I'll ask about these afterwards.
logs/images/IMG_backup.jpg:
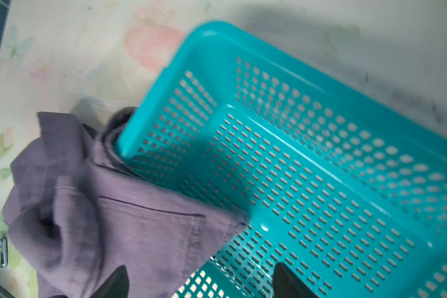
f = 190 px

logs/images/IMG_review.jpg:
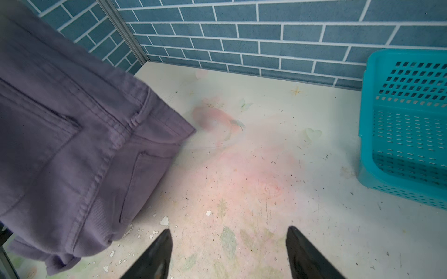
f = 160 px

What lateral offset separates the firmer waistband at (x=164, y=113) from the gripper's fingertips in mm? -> 117 mm left
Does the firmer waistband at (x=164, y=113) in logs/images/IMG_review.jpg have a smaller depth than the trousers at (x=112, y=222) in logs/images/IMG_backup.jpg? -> no
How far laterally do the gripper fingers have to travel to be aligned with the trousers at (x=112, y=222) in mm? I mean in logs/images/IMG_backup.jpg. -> 83 mm left
